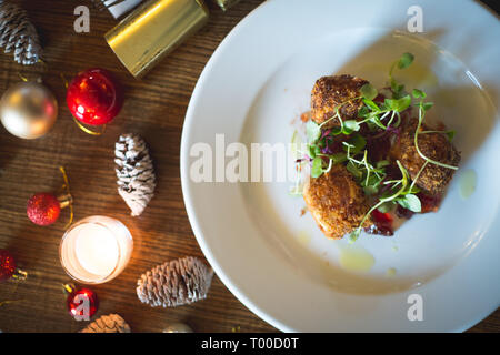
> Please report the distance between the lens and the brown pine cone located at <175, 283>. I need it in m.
0.383 metres.
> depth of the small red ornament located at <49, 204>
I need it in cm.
39.1 centimetres.
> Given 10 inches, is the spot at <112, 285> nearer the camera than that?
No.
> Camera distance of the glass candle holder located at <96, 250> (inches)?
15.4 inches.
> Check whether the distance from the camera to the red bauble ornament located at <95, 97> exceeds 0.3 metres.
Yes.
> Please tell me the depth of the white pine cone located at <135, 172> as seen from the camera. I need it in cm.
38.2 centimetres.
